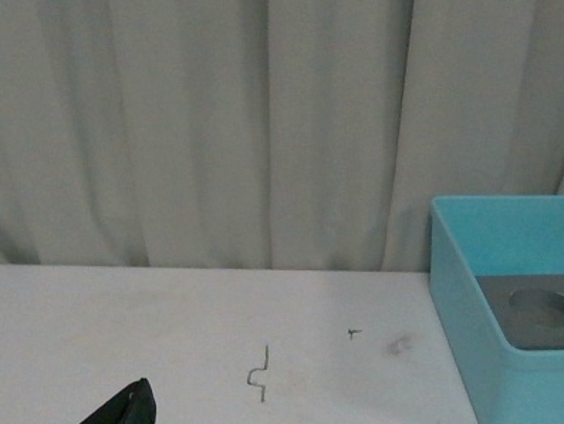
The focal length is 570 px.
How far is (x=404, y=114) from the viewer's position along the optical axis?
50.9 centimetres

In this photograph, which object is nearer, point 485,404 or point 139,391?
point 139,391

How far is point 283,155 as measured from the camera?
542 mm

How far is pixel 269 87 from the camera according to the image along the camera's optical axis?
1.703 feet

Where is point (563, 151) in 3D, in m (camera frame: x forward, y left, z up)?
(0.535, -0.271, 0.059)

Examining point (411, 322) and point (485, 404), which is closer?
point (485, 404)

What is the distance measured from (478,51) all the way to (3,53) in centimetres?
39.9

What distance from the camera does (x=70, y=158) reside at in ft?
1.830

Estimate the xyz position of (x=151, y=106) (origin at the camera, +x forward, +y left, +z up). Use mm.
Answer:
(522, 115, 93)

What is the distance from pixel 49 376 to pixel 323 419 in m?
0.237

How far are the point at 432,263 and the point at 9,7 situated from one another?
42.9 centimetres

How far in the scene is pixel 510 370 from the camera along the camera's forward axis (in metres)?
0.345

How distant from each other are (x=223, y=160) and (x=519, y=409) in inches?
13.37

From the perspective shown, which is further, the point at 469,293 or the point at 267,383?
the point at 267,383

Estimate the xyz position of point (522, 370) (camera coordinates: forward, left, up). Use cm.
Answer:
(34.0, -15.1, -9.9)

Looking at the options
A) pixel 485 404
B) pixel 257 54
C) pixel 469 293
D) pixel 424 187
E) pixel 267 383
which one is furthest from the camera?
pixel 424 187

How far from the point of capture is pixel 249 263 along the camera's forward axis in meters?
0.621

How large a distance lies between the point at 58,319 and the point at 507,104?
1.523 feet

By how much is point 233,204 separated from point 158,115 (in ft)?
0.369

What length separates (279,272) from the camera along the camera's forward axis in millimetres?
615

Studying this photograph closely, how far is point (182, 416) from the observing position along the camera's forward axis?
435 millimetres

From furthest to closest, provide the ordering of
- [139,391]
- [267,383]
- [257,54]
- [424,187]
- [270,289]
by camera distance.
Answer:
[270,289], [424,187], [257,54], [267,383], [139,391]

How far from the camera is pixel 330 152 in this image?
0.539 metres
